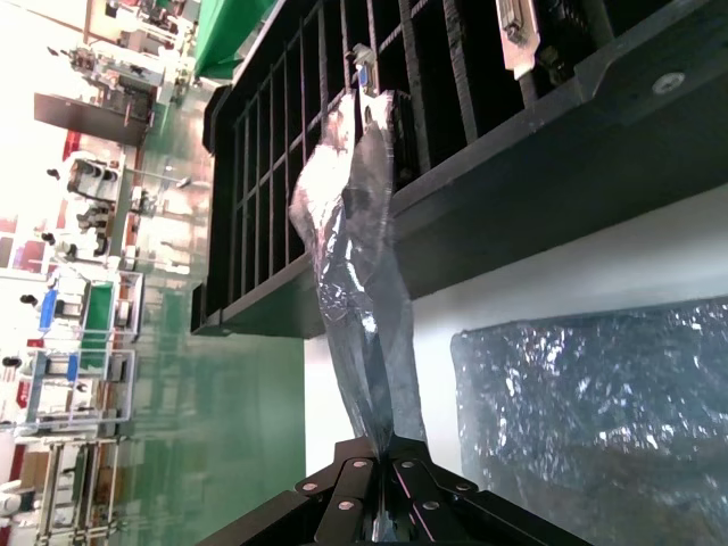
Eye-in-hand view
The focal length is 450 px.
> If I'm looking through this camera, how far away is point (x=295, y=402)?
a: 17.1 ft b: 8.3 ft
b: 8.3 ft
> If I'm looking through this camera, how far away is point (x=619, y=237)?
a: 0.1 ft b: 0.2 ft c: 0.5 ft d: 1.0 ft
d: 1.0 ft
> If I'm looking through this camera, how far away is point (x=551, y=503)?
a: 1.0 ft b: 1.6 ft
a: 1.0 ft
> If I'm looking through this camera, how far away is point (x=223, y=373)?
a: 11.6 ft b: 5.7 ft
a: 11.6 ft
> If I'm looking through this camera, how far away is point (x=178, y=55)?
a: 17.6 ft b: 90.4 ft c: 30.3 ft d: 52.4 ft
a: 17.6 ft
